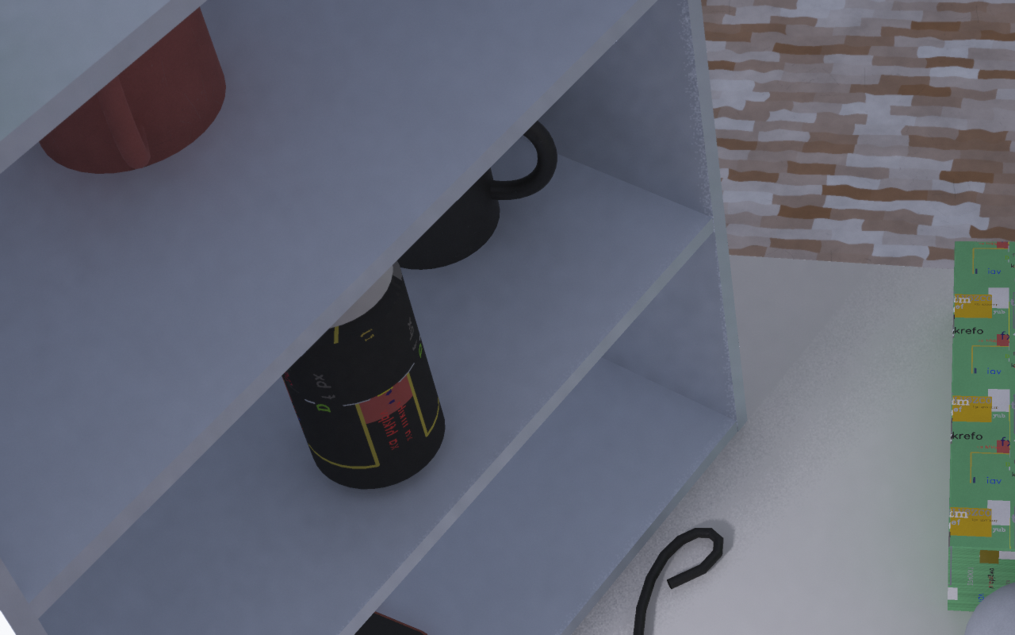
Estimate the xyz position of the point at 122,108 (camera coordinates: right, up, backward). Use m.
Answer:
(-0.150, 0.081, -0.741)

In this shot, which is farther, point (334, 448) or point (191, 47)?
point (334, 448)

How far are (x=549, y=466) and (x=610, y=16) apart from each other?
1.100ft

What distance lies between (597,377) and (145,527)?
1.073ft

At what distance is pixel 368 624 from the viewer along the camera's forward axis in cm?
101.7

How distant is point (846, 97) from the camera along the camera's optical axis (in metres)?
2.621

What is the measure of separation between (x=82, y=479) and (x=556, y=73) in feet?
0.861

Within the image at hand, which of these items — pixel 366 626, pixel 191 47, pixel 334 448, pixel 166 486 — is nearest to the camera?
pixel 166 486

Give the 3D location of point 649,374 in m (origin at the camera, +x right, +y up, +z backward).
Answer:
(0.083, -0.033, -1.106)

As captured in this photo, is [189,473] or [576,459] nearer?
[189,473]

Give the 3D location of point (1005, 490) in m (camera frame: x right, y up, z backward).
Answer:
(0.251, -0.087, -0.961)

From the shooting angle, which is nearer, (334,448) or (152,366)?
(152,366)

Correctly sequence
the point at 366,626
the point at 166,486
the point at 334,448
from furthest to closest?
1. the point at 366,626
2. the point at 334,448
3. the point at 166,486

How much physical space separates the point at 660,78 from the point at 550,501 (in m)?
0.270

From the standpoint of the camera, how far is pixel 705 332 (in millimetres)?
1037

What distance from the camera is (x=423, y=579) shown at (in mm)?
1041

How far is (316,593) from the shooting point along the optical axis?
84.4 cm

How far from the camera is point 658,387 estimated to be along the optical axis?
1.105 meters

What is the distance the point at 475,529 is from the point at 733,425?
6.21 inches

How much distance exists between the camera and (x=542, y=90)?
0.796 m

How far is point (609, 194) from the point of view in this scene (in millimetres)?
984

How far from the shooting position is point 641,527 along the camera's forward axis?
1.041 meters

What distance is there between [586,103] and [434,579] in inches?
10.80
